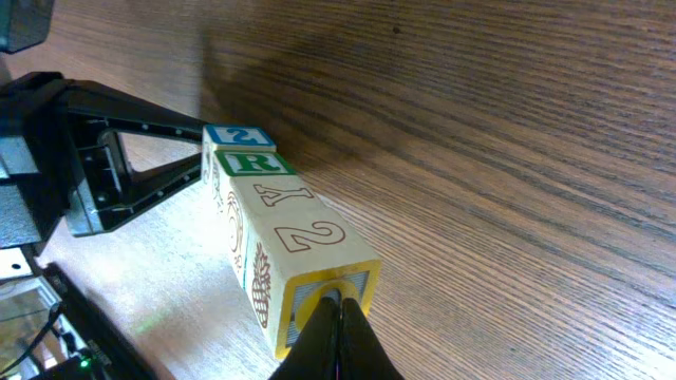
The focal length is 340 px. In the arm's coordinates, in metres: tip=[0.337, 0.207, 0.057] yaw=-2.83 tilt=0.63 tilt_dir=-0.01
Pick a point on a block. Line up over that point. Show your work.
Block: at (311, 258)
Going straight down, the gripper lands at: (422, 240)
Offset right in the picture ≈ -0.006 m
Offset up in the picture ≈ 0.017 m (as if seen from straight overhead; perspective puts the point's pixel below the landing spot)
Picture right, in the arm's axes = (cos(yaw), sin(yaw)) = (cos(-2.83), sin(-2.83)) = (-0.952, -0.307)
Picture up, in the arm's axes = (-sin(yaw), cos(yaw)) = (0.307, -0.952)
Move = offset right × picture right + offset up × picture up = -0.006 × (-0.952, -0.307) + 0.017 × (0.307, -0.952) = (0.011, -0.014) m
Target = tip + move = (0.337, 0.207) + (0.011, -0.014) = (0.348, 0.193) m
Length of the move = √(0.011² + (-0.014)²) = 0.018 m
Lined up to begin with (within 0.02 m)? 0.018 < 0.02, so yes
